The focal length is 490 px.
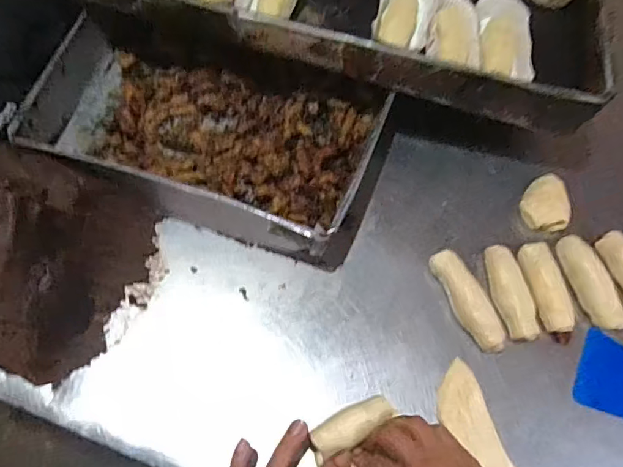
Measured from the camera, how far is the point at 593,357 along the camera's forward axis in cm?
49.8

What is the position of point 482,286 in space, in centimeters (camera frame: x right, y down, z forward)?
(18.0, 5.7, 51.8)

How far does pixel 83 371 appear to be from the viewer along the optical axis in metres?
0.454

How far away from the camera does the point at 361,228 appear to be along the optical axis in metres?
0.548

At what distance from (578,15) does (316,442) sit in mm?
607

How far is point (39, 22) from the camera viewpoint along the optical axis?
1.895 ft

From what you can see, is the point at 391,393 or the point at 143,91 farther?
the point at 143,91

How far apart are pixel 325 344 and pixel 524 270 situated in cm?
22.6

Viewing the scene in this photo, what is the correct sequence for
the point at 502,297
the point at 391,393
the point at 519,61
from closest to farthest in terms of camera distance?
the point at 391,393 < the point at 502,297 < the point at 519,61

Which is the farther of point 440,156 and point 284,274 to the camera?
point 440,156

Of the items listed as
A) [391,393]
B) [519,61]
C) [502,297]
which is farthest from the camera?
[519,61]

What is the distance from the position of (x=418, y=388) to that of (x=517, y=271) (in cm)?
16.8

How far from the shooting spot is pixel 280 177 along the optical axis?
0.549 m

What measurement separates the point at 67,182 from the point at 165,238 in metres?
0.113

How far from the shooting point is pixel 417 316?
19.90 inches

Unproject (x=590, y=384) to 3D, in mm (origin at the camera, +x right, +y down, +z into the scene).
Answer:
(275, 150, 483)

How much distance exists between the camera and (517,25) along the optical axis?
60.5 cm

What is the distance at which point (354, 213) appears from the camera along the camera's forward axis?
0.553 metres

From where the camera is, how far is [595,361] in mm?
496

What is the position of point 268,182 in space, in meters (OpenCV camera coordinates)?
(-0.048, -0.056, 0.546)

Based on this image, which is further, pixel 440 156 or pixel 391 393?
pixel 440 156

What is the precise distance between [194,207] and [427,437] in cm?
33.1

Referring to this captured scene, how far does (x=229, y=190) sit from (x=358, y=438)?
0.966ft
